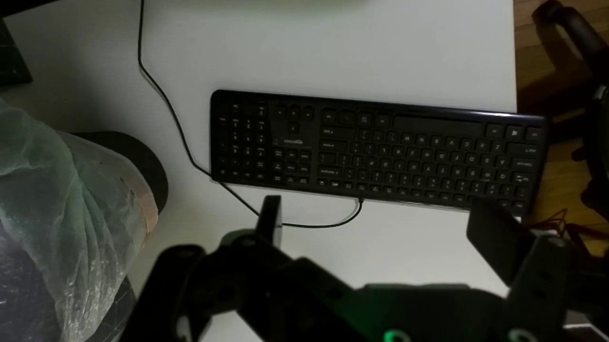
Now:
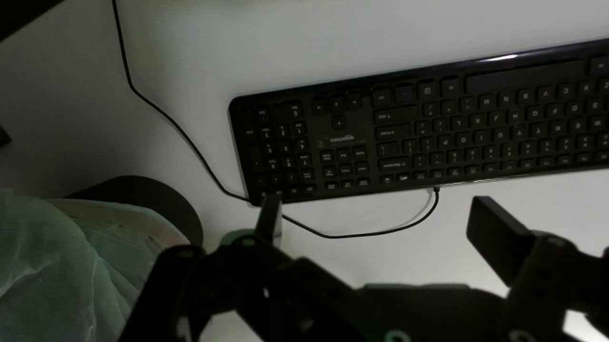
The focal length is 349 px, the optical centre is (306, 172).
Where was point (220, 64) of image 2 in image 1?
[212, 61]
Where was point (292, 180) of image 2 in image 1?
[248, 166]
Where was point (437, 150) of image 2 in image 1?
[365, 168]
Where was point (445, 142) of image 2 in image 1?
[371, 163]
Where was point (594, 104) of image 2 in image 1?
[487, 160]
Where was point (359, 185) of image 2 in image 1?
[300, 182]
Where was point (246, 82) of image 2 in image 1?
[229, 79]
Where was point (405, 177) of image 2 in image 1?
[336, 184]
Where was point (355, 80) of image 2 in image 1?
[312, 98]
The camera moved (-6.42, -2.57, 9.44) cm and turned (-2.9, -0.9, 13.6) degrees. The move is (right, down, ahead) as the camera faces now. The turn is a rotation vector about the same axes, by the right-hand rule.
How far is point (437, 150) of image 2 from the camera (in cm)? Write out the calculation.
In image 1: (365, 168)
Lens distortion: small
Corrected for the turn = (365, 168) rotated by (2.9, 0.9, -13.6) degrees = (366, 136)
Disparity in x = 366 - 437 = -71 px
Pixels from centre = 366 - 306 = 60 px
Depth = (focal length * move right - pixels from centre * move ahead) / disparity = (349 * (-6.42) - 60 * 9.44) / (-71) = (-2240.58 - 566.4) / (-71) = -2806.98 / (-71) = 39.5 cm
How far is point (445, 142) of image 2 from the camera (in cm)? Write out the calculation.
In image 1: (371, 163)
Lens distortion: small
Corrected for the turn = (371, 163) rotated by (2.9, 0.9, -13.6) degrees = (371, 130)
Disparity in x = 371 - 445 = -74 px
Pixels from centre = 371 - 306 = 65 px
Depth = (focal length * move right - pixels from centre * move ahead) / disparity = (349 * (-6.42) - 65 * 9.44) / (-74) = (-2240.58 - 613.6) / (-74) = -2854.18 / (-74) = 38.6 cm
